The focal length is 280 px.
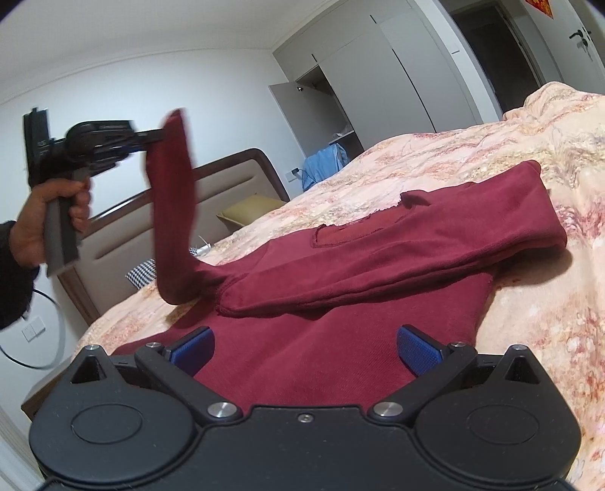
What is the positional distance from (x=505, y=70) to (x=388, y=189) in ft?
12.027

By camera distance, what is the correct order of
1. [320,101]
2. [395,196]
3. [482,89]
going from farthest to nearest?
[320,101], [482,89], [395,196]

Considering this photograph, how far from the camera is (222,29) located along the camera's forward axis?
7.163ft

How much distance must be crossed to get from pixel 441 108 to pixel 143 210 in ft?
8.589

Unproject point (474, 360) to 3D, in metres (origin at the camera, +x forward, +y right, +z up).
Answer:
(0.077, 0.055, -0.032)

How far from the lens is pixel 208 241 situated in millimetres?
1822

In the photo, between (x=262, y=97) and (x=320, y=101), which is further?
(x=320, y=101)

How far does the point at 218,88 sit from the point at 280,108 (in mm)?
743

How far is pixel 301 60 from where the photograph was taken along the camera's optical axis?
2.721m

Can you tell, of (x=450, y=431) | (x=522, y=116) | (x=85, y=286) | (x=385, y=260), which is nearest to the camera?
(x=450, y=431)

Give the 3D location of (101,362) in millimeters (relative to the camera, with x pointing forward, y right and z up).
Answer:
(68, -65, -32)

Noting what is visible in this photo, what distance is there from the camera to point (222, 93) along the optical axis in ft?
7.682

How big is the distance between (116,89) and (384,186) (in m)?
2.383

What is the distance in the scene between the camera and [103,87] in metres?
1.558

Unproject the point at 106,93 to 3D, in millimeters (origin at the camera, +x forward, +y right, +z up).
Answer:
(1580, -1634, 1367)

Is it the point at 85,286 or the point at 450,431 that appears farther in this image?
the point at 85,286

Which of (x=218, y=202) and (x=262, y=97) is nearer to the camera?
(x=218, y=202)

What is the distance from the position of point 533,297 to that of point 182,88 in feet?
9.218

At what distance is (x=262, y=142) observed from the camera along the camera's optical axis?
8.516 feet

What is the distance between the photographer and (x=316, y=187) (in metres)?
1.507

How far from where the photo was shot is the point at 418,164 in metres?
0.751

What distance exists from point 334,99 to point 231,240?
3.182 metres

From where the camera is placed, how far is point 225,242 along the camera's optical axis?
3.516ft
